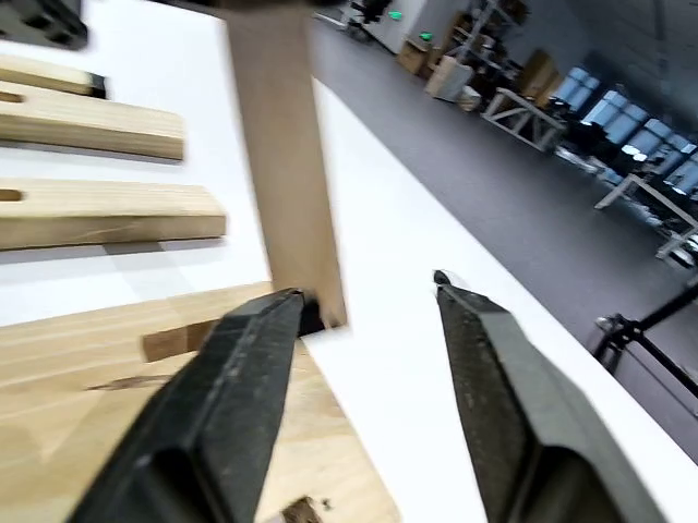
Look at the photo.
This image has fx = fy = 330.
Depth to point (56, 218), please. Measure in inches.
6.8 in
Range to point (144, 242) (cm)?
21.4 cm
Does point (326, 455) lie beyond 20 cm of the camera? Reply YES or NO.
NO
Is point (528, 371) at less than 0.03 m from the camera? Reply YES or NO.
NO
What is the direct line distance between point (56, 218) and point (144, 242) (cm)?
4.6 cm
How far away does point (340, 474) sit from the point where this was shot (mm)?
148 mm
